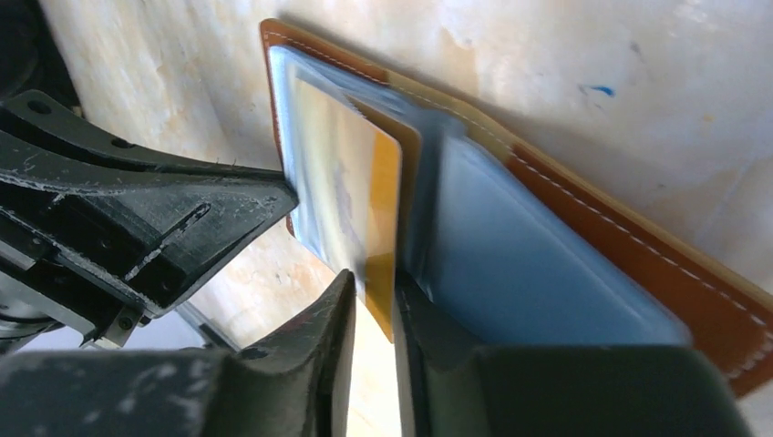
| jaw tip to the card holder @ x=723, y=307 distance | 102 millimetres |
